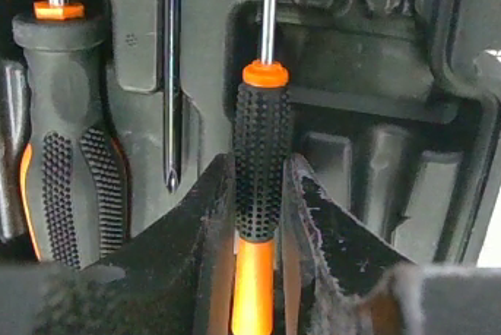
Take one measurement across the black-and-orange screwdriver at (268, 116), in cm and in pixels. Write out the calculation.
True size ≈ 1.3 cm
Edge pixels: (236, 116), (291, 117)
Size in pixels = √((291 − 236)² + (117 − 116)²) = 55 px
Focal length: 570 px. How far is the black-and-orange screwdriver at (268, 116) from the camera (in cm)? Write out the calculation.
Depth = focal length × true size / size in pixels = 570 × 1.3 / 55 = 13.5 cm
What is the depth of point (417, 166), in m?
0.14
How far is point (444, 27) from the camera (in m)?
0.12
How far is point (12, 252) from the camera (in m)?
0.18
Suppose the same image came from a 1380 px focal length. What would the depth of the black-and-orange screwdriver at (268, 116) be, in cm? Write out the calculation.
Depth = focal length × true size / size in pixels = 1380 × 1.3 / 55 = 32.6 cm
